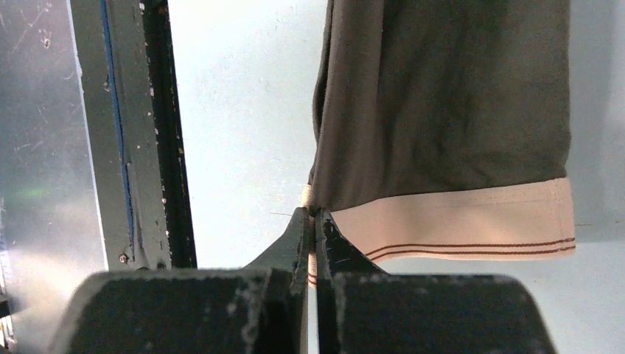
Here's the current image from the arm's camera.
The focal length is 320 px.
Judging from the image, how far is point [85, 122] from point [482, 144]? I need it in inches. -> 15.7 inches
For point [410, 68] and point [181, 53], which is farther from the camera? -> Point [181, 53]
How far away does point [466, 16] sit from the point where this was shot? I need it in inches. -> 6.2 inches
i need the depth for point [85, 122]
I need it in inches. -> 14.0 inches
